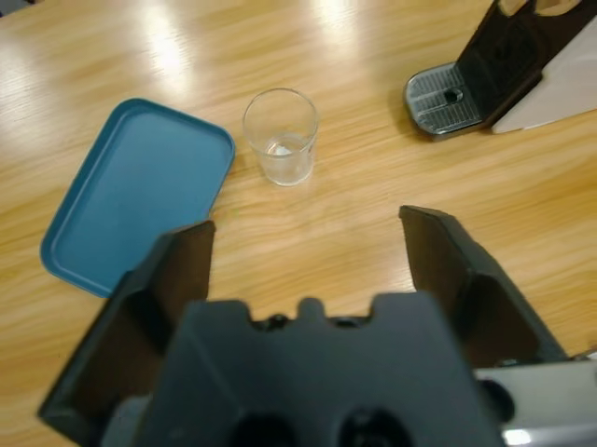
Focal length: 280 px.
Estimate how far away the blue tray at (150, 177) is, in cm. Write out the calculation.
True size: about 24.3 cm
Edge pixels: (91, 292), (184, 115)
Size in pixels = sqrt((184 - 91)^2 + (292 - 115)^2) = 200 px
Depth = focal length * true size / size in pixels = 280 * 24.3 / 200 = 34.0 cm
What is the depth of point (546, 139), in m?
0.342
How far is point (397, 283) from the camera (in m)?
0.319
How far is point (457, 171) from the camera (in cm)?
33.8
